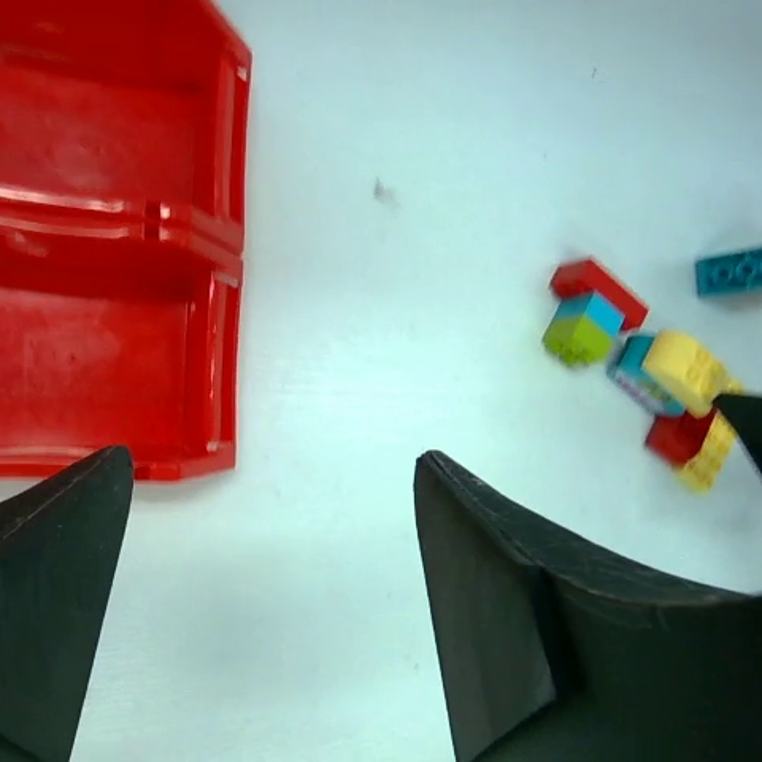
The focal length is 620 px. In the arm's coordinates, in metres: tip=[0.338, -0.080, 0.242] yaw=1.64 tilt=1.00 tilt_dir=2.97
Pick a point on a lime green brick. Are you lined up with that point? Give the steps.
Lime green brick: pixel (573, 340)
Spot straight below the gripper: (151, 445)
Gap right in the image: about 0.277 m
Gap up in the image: about 0.070 m
Image right, in the arm's axes = (cos(yaw), sin(yaw)) = (cos(1.64), sin(1.64)) = (-0.069, 0.998)
Image up, in the arm's axes = (-sin(yaw), cos(yaw)) = (-0.998, -0.069)
Move = gap right * image right + gap up * image up = 0.277 * (-0.069, 0.998) + 0.070 * (-0.998, -0.069) = (-0.089, 0.272) m
Goal = tip + move = (0.338, -0.080) + (-0.089, 0.272) = (0.249, 0.192) m
Distance to move = sqrt((-0.089)^2 + 0.272^2) = 0.286 m
Lined up (within 0.02 m)? 0.286 >= 0.02, so no
